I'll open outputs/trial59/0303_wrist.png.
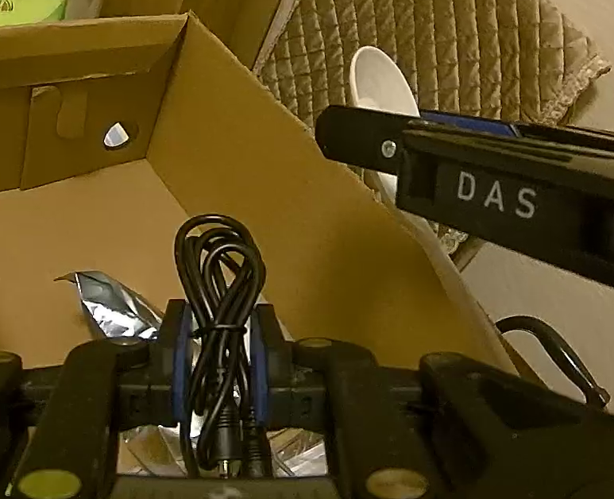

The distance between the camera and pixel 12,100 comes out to 311 millimetres.
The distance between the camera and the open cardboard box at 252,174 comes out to 363 millimetres.
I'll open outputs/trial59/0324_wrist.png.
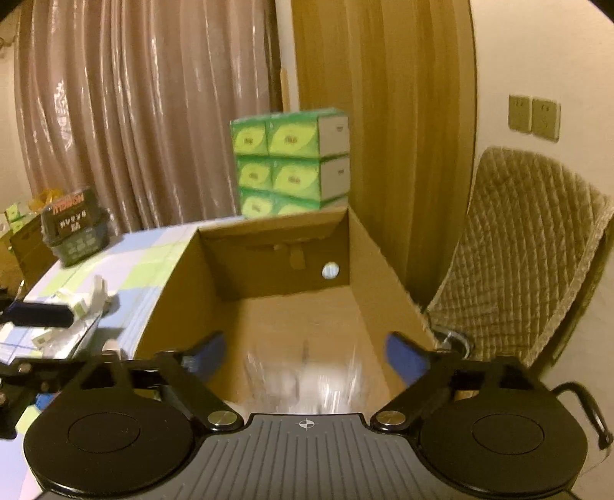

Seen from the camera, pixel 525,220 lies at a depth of 482 millimetres.
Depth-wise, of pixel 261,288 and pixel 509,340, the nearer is pixel 261,288.
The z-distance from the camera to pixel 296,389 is 303 millimetres.
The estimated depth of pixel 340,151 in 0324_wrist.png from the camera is 511 millimetres.
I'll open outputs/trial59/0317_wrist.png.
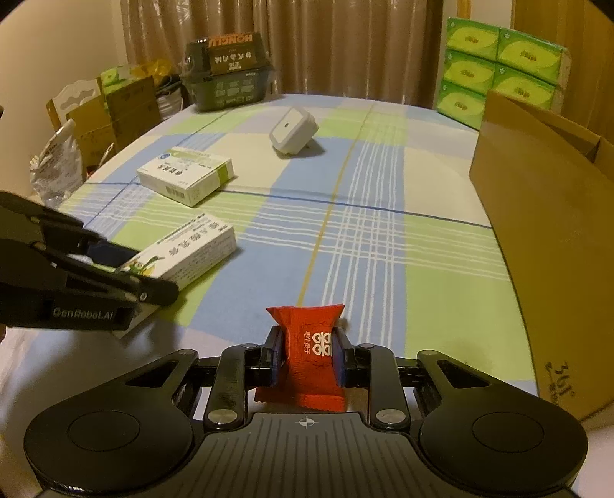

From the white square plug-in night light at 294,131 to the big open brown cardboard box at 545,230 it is 299 millimetres.
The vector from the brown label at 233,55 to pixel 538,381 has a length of 688 millimetres.
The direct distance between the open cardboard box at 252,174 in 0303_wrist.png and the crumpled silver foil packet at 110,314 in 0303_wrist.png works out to 132 millimetres.
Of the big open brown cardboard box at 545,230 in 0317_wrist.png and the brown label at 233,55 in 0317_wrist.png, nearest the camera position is the big open brown cardboard box.
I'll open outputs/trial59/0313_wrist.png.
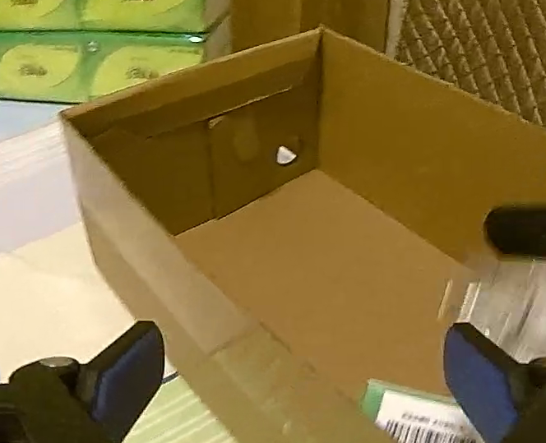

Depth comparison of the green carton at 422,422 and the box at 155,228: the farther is the box.
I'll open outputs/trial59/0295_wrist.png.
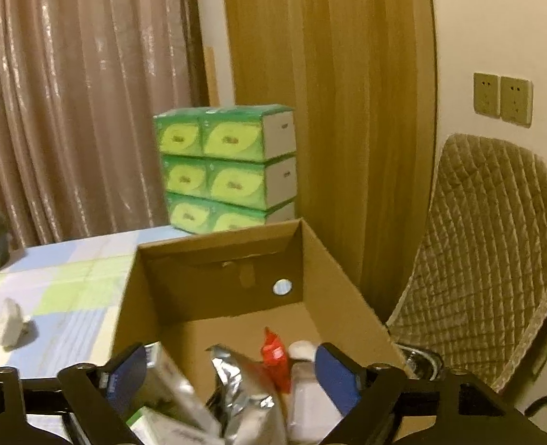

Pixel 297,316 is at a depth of 483 millimetres.
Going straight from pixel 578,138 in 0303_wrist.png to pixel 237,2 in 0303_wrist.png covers 797 millimetres.
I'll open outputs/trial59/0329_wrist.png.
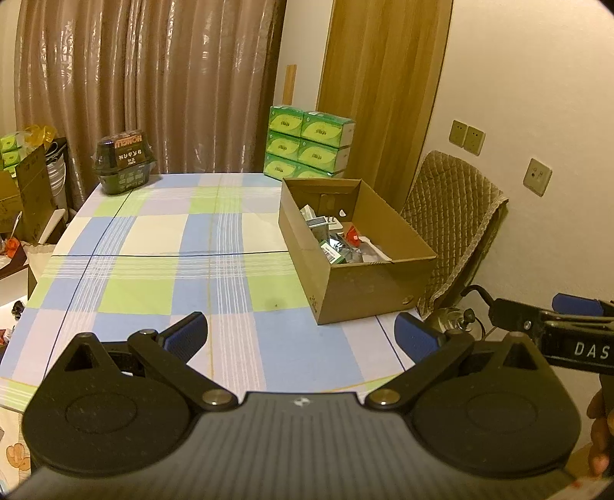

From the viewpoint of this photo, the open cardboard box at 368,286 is 455 millimetres away.
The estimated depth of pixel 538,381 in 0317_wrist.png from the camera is 137 millimetres.
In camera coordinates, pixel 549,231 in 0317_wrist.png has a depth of 149 millimetres.
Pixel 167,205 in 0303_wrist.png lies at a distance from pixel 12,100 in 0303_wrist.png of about 144 millimetres.
